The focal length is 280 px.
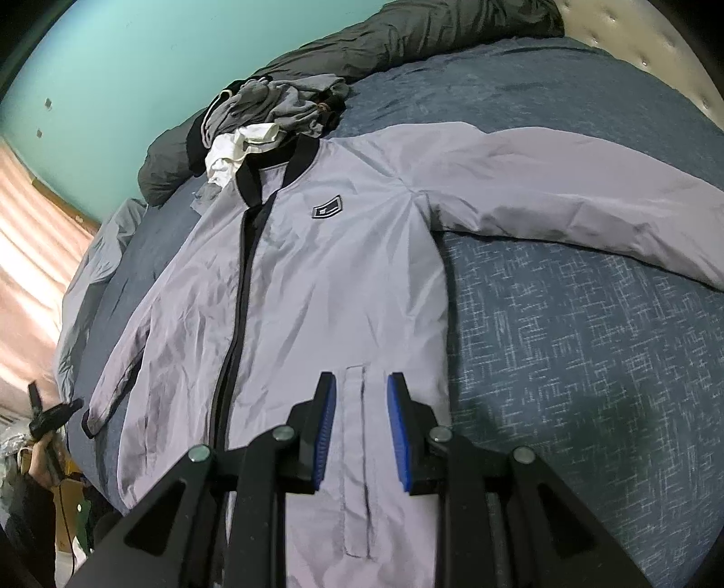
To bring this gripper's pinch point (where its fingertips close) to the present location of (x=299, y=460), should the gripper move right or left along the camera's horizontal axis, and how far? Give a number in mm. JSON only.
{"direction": "left", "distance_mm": 19}

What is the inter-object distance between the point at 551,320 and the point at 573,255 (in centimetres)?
6.9

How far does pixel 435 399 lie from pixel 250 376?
18.7cm

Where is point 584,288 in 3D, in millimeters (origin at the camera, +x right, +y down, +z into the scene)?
(179, -16, 168)

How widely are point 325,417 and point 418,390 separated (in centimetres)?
10.2

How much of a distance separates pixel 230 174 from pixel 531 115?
0.60 metres

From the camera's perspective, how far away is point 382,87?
1.807 feet

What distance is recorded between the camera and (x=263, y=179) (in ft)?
1.55

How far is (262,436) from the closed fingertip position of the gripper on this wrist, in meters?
0.06

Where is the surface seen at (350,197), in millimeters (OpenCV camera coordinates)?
(-13, -137, 325)

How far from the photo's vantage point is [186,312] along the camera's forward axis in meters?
0.38

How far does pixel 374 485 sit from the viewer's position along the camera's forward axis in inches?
6.32

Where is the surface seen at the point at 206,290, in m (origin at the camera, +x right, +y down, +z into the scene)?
(-0.232, -0.028, 0.374)

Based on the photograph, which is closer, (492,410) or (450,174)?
(492,410)

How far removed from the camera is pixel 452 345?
8.14 inches

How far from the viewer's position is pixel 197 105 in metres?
0.87

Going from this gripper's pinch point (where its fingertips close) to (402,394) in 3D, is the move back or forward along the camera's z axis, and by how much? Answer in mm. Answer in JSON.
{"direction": "back", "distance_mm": 29}

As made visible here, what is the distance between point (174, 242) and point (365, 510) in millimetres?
755

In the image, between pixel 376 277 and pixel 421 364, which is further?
pixel 376 277

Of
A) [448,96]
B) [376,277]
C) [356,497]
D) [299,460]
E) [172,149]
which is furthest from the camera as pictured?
[172,149]

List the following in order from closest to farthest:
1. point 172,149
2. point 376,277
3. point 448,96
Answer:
point 376,277 → point 448,96 → point 172,149

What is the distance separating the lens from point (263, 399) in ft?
0.80

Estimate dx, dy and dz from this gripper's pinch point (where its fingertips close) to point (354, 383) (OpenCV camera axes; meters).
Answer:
(-0.005, 0.023, 0.085)

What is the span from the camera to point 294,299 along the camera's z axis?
0.28 metres

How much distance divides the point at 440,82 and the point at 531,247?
1.633ft

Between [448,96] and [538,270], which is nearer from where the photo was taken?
[538,270]

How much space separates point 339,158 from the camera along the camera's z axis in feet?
1.28
